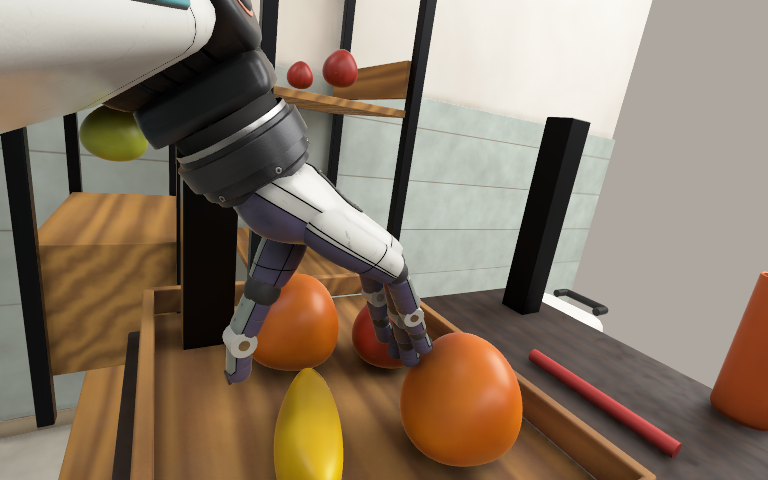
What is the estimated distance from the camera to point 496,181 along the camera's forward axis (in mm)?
1885

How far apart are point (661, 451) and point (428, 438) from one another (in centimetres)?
26.2

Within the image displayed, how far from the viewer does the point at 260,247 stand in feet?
0.76

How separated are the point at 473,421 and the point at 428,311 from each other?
203 millimetres

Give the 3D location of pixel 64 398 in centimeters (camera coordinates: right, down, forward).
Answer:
(-102.8, 51.0, 121.4)

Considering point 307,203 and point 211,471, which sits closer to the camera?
point 307,203

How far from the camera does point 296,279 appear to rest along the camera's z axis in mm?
339

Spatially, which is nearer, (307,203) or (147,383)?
(307,203)

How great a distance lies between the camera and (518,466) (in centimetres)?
27.6

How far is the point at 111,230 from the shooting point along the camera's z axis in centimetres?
52.6

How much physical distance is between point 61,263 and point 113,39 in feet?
1.72

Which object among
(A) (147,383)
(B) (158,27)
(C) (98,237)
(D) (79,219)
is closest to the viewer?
(B) (158,27)

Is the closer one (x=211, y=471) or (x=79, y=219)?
(x=211, y=471)

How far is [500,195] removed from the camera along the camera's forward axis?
1929 millimetres

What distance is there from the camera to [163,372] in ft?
1.05

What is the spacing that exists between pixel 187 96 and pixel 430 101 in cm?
151.3

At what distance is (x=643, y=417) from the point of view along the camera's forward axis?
0.40 m

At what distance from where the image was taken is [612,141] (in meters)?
2.27

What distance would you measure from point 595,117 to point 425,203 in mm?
1238

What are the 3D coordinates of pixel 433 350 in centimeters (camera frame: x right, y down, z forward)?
(3.6, 8.1, 27.7)

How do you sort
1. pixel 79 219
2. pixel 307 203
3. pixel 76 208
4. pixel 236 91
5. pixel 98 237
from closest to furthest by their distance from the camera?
pixel 236 91
pixel 307 203
pixel 98 237
pixel 79 219
pixel 76 208

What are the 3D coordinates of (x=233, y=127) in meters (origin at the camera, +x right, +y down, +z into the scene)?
(-0.065, -0.049, 0.163)

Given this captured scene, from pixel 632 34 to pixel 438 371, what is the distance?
259.5 cm
